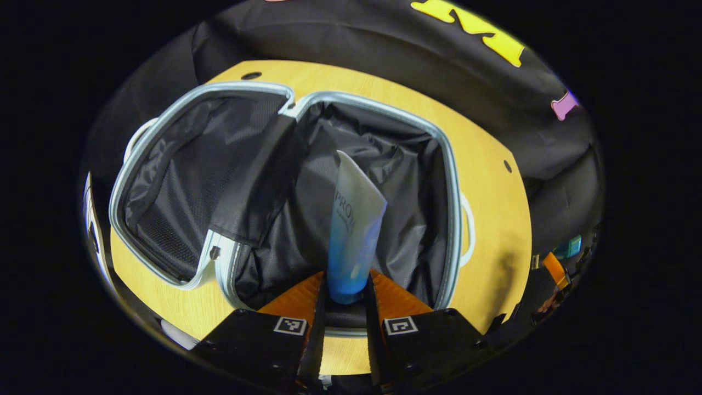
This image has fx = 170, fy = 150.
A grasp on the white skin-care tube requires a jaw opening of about 2.9 centimeters.
